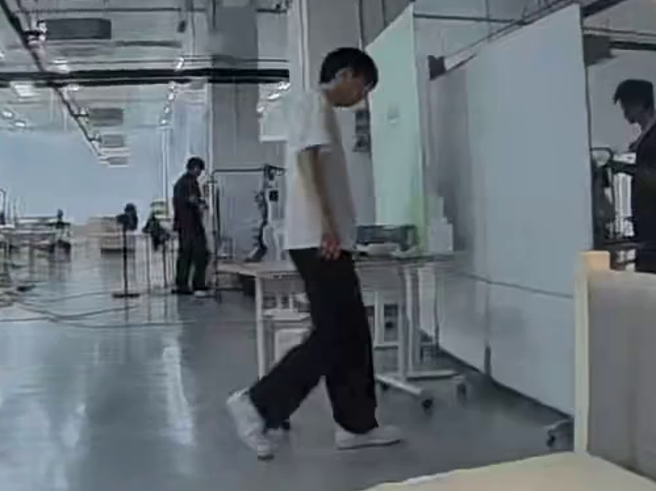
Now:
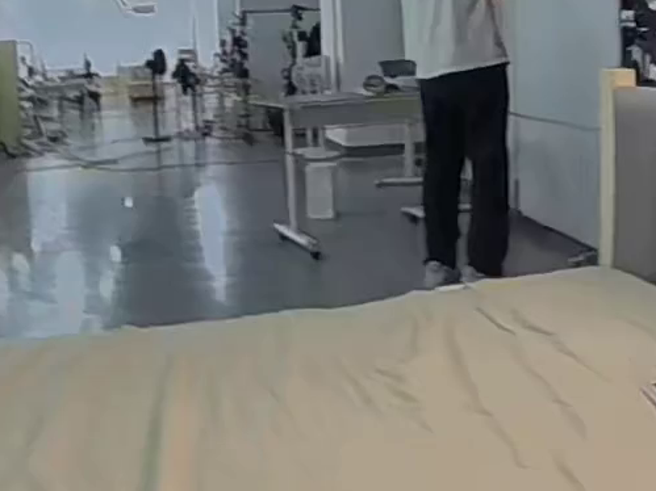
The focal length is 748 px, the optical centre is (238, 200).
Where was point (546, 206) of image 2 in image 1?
[517, 372]
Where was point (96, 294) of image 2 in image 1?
[60, 453]
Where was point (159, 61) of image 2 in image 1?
[131, 215]
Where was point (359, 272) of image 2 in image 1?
[328, 448]
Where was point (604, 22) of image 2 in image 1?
[574, 192]
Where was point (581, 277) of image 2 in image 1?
[557, 466]
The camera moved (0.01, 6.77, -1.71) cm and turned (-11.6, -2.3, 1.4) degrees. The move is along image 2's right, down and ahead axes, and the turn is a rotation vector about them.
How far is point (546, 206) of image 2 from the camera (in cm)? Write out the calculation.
Same point in image 1: (517, 372)
Lens distortion: too large to triangulate
Estimated depth ~ 357.0 cm
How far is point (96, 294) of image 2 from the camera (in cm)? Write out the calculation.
Same point in image 1: (60, 453)
Lens distortion: too large to triangulate
Estimated depth ~ 312.9 cm
